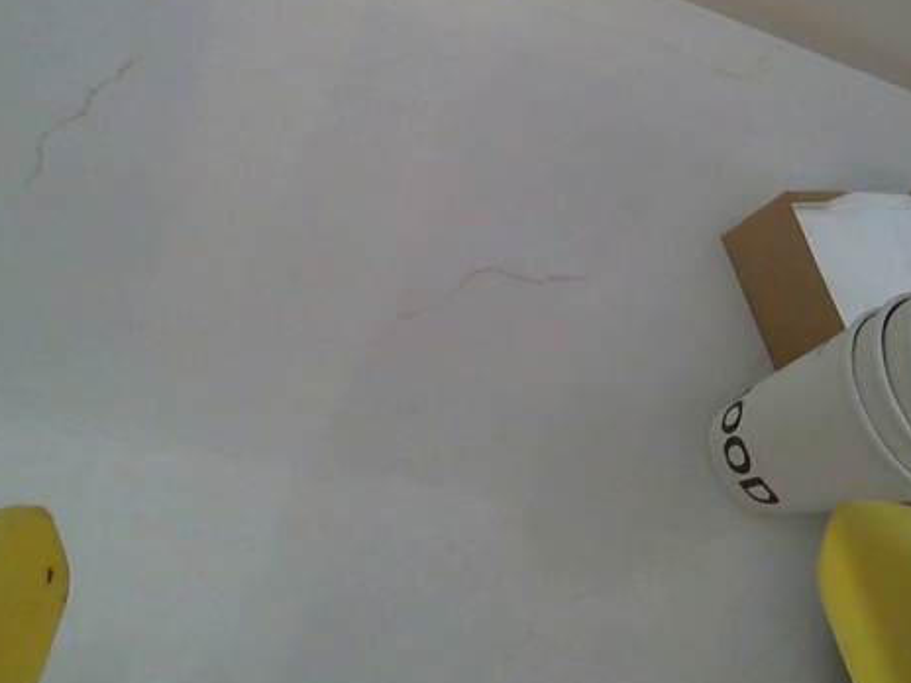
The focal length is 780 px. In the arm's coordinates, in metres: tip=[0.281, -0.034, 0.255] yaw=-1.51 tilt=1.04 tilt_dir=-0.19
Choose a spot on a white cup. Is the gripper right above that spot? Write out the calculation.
White cup: at (796, 444)
Spot straight below the gripper: (194, 661)
Gap right in the image ≈ 0.252 m
Gap up in the image ≈ 0.091 m
Image right, in the arm's axes = (cos(yaw), sin(yaw)) = (cos(-1.51), sin(-1.51)) = (0.061, -0.998)
Image up, in the arm's axes = (-sin(yaw), cos(yaw)) = (0.998, 0.061)
Move = gap right × image right + gap up × image up = 0.252 × (0.061, -0.998) + 0.091 × (0.998, 0.061) = (0.106, -0.246) m
Target = tip + move = (0.281, -0.034) + (0.106, -0.246) = (0.387, -0.280) m
Distance to move = √(0.106² + (-0.246)²) = 0.268 m
Lined up (within 0.02 m)? 0.268 ≥ 0.02, so no
